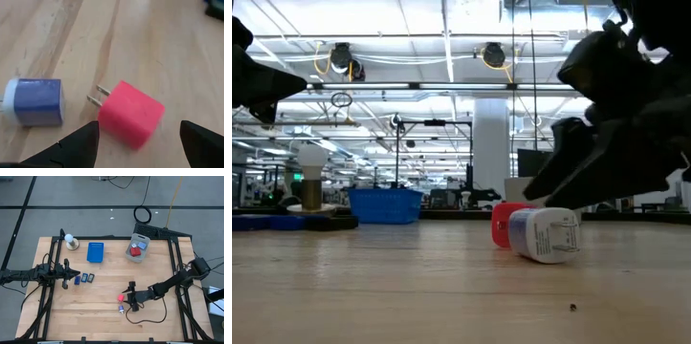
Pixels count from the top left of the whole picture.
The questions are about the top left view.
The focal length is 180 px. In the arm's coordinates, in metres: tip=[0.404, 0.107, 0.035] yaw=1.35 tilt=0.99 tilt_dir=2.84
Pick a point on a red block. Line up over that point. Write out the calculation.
Red block: at (131, 121)
Spot straight below the gripper: (135, 134)
Offset right in the picture: about -0.003 m
Offset up in the picture: about 0.008 m
Picture right, in the arm's axes = (cos(yaw), sin(yaw)) = (cos(1.35), sin(1.35)) = (0.219, 0.976)
Picture up, in the arm's axes = (-sin(yaw), cos(yaw)) = (-0.976, 0.219)
Move = offset right * picture right + offset up * picture up = -0.003 * (0.219, 0.976) + 0.008 * (-0.976, 0.219) = (-0.008, -0.001) m
Target = tip + move = (0.404, 0.107) + (-0.008, -0.001) = (0.396, 0.106) m
Length of the move = sqrt((-0.008)^2 + (-0.001)^2) = 0.008 m
Lined up before the move (within 0.02 m)? 0.008 < 0.02, so yes
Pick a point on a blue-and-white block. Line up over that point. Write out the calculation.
Blue-and-white block: at (34, 102)
Spot straight below the gripper: (135, 134)
Offset right in the picture: about -0.068 m
Offset up in the picture: about 0.016 m
Picture right, in the arm's axes = (cos(yaw), sin(yaw)) = (cos(1.35), sin(1.35)) = (0.219, 0.976)
Picture up, in the arm's axes = (-sin(yaw), cos(yaw)) = (-0.976, 0.219)
Move = offset right * picture right + offset up * picture up = -0.068 * (0.219, 0.976) + 0.016 * (-0.976, 0.219) = (-0.031, -0.063) m
Target = tip + move = (0.404, 0.107) + (-0.031, -0.063) = (0.373, 0.044) m
Length of the move = sqrt((-0.031)^2 + (-0.063)^2) = 0.070 m
Lined up before the move (within 0.02 m)? 0.070 >= 0.02, so no
